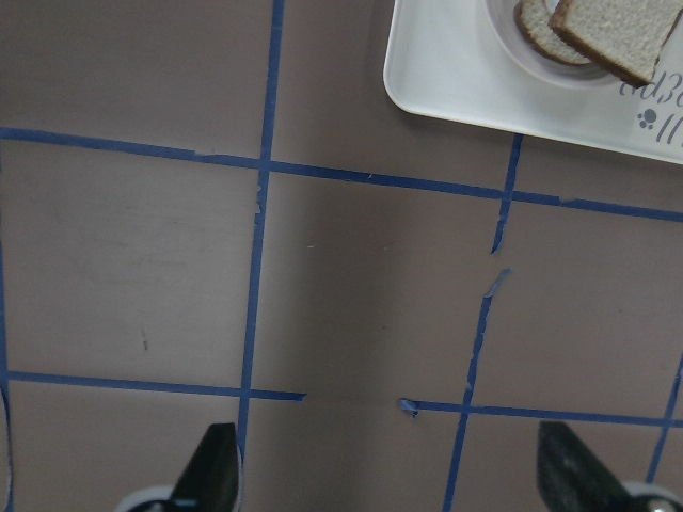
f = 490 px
Query: Straight-line distance, the surface at column 76, row 223 to the surface at column 10, row 161? Answer in metres. Answer in a sentence.
Result: I'd say 0.077 m.
Query: Compute the depth of the surface at column 647, row 177 in camera coordinates. Answer in metres. Tell me briefly.
Result: About 0.502 m.
Query: Is the surface at column 185, row 60 in excess of 0.7 m from the lens? Write 1 for yes and 0 for no.
Result: 0
Query: Any idea how far the surface at column 647, row 177 is from the surface at column 60, row 328? Answer in metres. Answer in a sentence.
Result: They're about 0.605 m apart.
Query: From where this photo was taken, how far away is the surface at column 10, row 161? Answer in metres. Tell me briefly.
Result: Roughly 0.445 m from the viewpoint.
Query: Give an estimate of the distance between the surface at column 185, row 60 and the surface at column 169, row 346. Answer in metres. Tell me briefly.
Result: roughly 0.273 m
Query: Tell me the distance from the viewpoint to the surface at column 161, row 463. Answer in metres. Tell me briefly.
Result: About 0.529 m from the camera.
